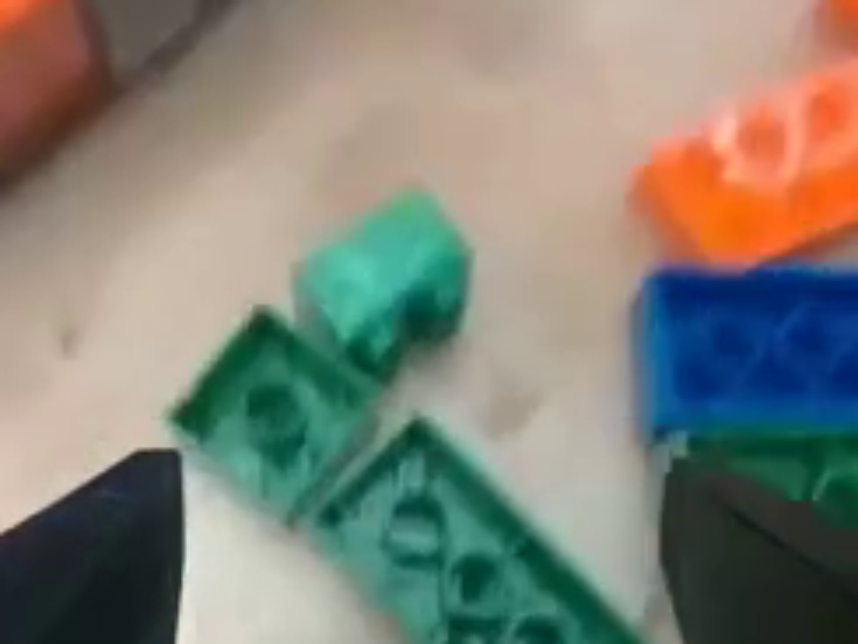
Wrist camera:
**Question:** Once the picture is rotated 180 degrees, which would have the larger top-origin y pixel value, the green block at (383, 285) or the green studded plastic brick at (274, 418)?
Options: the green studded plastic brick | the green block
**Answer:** the green block

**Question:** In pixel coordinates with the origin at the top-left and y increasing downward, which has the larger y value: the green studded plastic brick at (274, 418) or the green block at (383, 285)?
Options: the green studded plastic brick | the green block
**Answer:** the green studded plastic brick

